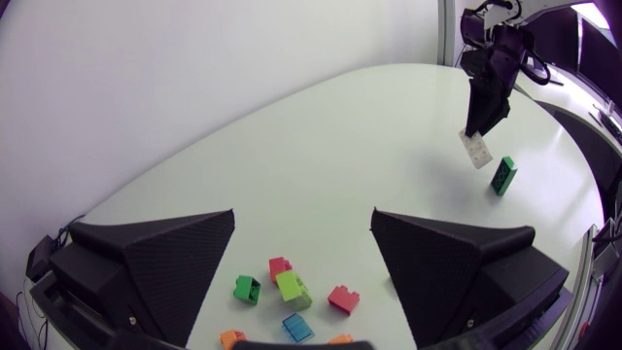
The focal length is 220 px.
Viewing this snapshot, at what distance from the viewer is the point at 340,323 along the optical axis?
8.01 inches

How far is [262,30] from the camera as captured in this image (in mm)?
531

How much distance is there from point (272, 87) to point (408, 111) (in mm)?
395

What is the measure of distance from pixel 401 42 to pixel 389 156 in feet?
2.48

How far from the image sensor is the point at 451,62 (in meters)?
0.68

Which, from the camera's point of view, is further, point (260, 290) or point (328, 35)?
point (328, 35)

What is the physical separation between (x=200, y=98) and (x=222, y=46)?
0.497ft

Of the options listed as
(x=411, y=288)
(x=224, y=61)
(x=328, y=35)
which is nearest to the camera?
(x=411, y=288)

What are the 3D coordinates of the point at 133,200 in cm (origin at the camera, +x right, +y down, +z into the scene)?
(-42.6, 10.8, 43.8)

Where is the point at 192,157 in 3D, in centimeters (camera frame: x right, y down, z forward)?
(-27.8, -0.3, 52.3)

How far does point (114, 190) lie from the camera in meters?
0.49

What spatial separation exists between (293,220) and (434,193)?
0.23 metres

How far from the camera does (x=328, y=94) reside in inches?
24.70

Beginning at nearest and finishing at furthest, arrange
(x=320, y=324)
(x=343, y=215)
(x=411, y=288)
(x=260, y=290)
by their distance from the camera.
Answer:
(x=411, y=288), (x=320, y=324), (x=260, y=290), (x=343, y=215)

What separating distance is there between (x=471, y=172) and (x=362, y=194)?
0.717 feet

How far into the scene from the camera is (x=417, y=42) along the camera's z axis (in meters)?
0.90

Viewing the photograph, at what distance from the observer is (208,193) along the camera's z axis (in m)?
0.41

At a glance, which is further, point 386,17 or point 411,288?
point 386,17

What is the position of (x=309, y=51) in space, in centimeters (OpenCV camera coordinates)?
(2.8, -33.8, 64.1)

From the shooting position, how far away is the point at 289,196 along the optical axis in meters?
0.37

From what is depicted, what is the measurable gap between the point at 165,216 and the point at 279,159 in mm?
269

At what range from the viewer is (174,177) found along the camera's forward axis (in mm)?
474

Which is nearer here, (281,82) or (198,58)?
(198,58)
